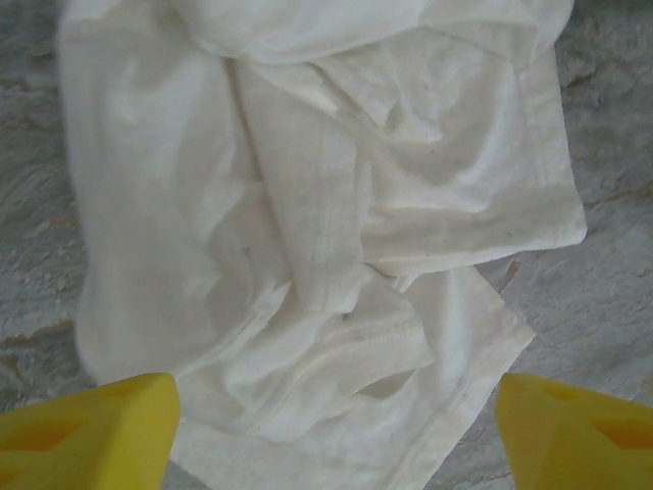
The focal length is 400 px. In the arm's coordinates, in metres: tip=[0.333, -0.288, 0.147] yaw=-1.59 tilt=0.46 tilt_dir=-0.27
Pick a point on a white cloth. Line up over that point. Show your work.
White cloth: at (293, 201)
Where the gripper would land: (316, 332)
Offset right in the picture ≈ -0.009 m
Offset up in the picture ≈ 0.052 m
Picture right, in the arm's axes = (cos(yaw), sin(yaw)) = (cos(-1.59), sin(-1.59)) = (-0.019, -1.000)
Picture up, in the arm's axes = (-sin(yaw), cos(yaw)) = (1.000, -0.019)
Move = offset right · picture right + offset up · picture up = -0.009 · (-0.019, -1.000) + 0.052 · (1.000, -0.019) = (0.052, 0.008) m
Target = tip + move = (0.333, -0.288) + (0.052, 0.008) = (0.385, -0.280) m
Distance to move = √(0.052² + 0.008²) = 0.053 m
Already lined up (within 0.02 m)? 0.053 ≥ 0.02, so no
